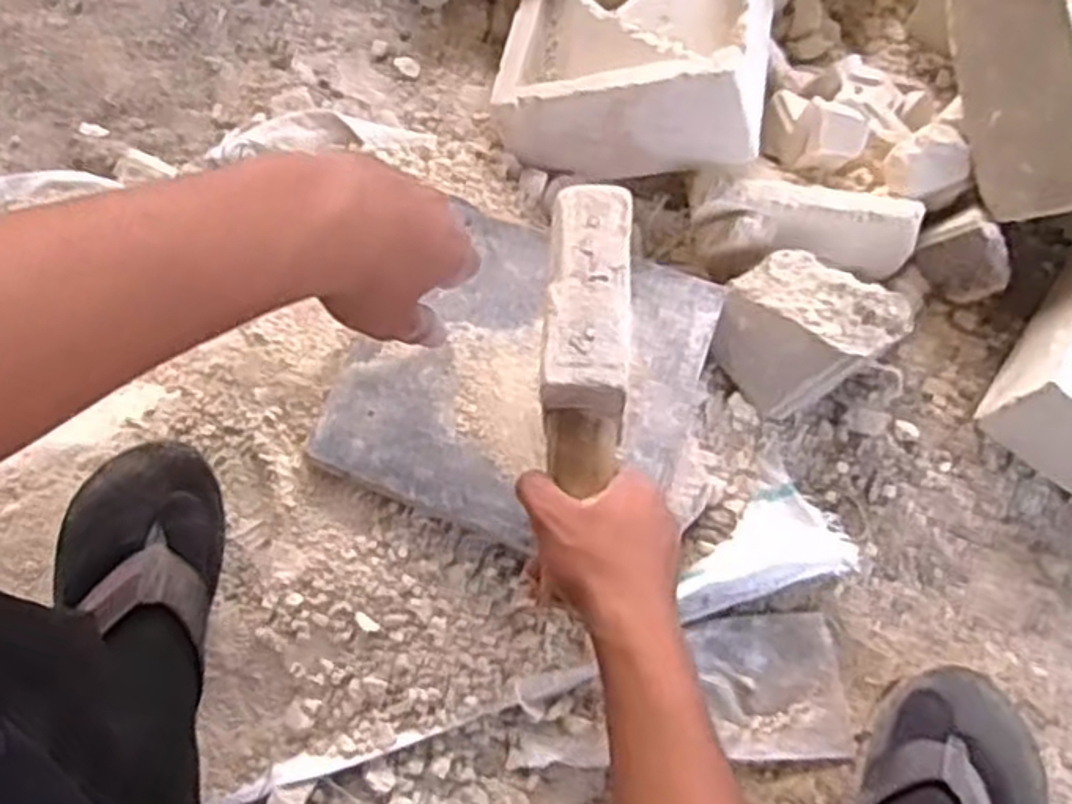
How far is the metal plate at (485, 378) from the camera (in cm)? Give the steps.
Edge pixels: (324, 401), (694, 512)
True size: about 28.7 cm
Size in pixels = sqrt((694 - 324)^2 + (512 - 401)^2) = 386 px
Focal length: about 970 px
Depth = focal length * true size / size in pixels = 970 * 28.7 / 386 = 72.1 cm
